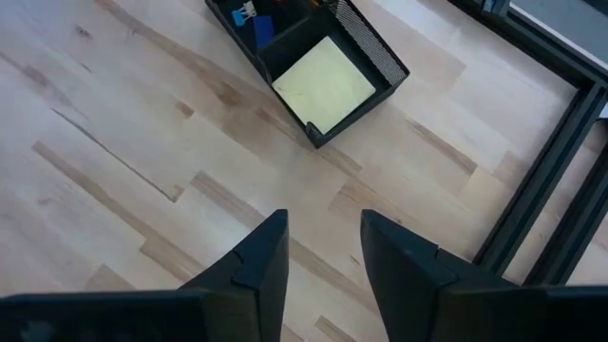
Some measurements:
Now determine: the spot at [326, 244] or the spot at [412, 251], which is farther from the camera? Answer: spot at [326, 244]
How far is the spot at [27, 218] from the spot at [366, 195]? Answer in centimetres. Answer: 34.5
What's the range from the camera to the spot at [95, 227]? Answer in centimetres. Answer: 30.9
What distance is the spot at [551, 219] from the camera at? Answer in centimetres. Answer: 32.2
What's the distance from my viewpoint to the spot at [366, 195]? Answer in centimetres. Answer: 32.2
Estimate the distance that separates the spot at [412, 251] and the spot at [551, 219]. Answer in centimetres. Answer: 34.5
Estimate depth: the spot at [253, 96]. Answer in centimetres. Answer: 33.2
